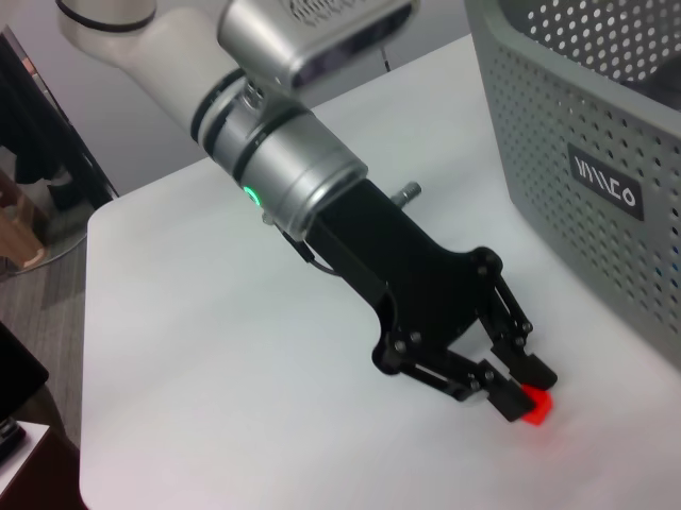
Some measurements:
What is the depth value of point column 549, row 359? Depth: 37.0 cm.
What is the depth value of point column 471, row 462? Depth: 33.8 cm.
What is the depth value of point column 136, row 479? Depth: 40.4 cm.
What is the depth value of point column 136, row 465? Depth: 41.3 cm.
